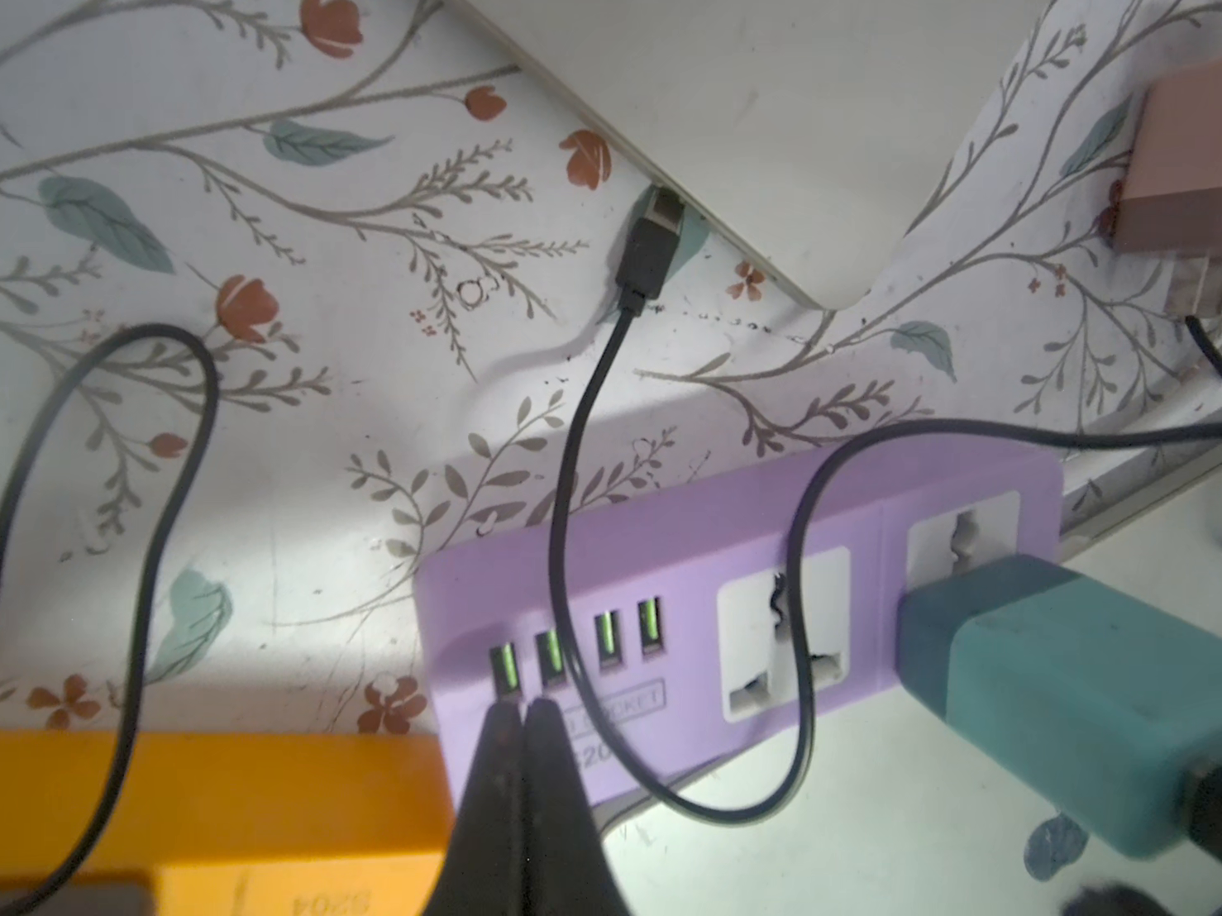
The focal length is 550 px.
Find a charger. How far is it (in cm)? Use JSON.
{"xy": [1096, 698], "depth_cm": 9.7}
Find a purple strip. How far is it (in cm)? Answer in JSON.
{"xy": [683, 541], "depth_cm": 12.0}
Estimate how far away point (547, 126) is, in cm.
11.5
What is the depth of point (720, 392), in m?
0.136
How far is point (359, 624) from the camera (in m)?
0.126
